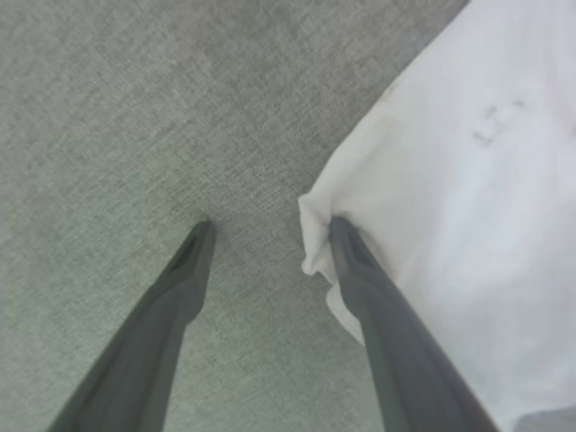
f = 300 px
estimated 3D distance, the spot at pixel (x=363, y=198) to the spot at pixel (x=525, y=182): 5.0 cm
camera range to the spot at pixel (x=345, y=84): 8.4 cm
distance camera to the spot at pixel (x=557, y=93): 7.8 cm
